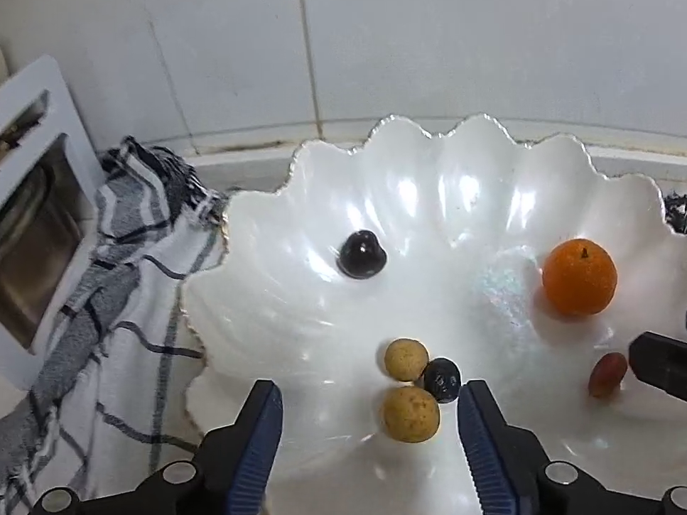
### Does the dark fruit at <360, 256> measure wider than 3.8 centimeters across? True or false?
False

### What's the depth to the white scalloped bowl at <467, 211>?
29.1 centimeters

